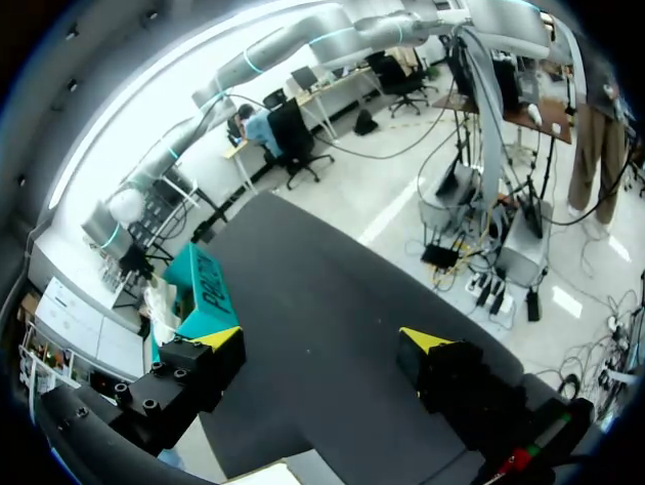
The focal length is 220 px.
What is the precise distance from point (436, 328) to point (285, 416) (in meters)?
0.361

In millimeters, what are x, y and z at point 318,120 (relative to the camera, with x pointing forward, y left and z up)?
(2968, 54, 1884)

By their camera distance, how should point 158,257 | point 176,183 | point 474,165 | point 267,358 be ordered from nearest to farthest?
point 267,358
point 474,165
point 176,183
point 158,257

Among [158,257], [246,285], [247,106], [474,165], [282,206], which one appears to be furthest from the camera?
[158,257]

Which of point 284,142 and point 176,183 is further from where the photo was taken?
point 176,183

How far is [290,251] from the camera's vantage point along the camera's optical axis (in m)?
0.659

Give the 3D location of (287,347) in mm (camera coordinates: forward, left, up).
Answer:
(459, 83, -243)

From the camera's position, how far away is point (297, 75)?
241.6cm

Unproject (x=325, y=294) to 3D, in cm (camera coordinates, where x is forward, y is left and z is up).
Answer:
(50.5, -0.6, -12.4)

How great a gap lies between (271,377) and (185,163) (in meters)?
3.085

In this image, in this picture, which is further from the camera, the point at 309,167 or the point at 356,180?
the point at 309,167

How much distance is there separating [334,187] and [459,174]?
4.352 feet

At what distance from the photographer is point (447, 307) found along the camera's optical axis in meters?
0.352

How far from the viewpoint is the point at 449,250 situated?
1.049 meters

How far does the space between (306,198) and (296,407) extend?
210.4 cm

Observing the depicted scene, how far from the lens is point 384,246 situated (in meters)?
1.427

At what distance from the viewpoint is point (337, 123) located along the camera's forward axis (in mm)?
3434

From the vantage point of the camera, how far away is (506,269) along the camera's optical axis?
0.781m

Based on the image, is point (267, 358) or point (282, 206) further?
point (282, 206)

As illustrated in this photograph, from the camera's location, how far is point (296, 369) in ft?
1.353

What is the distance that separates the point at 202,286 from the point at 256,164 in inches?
120.14

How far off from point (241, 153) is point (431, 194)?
2863 mm

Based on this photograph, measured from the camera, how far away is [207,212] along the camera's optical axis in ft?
9.879
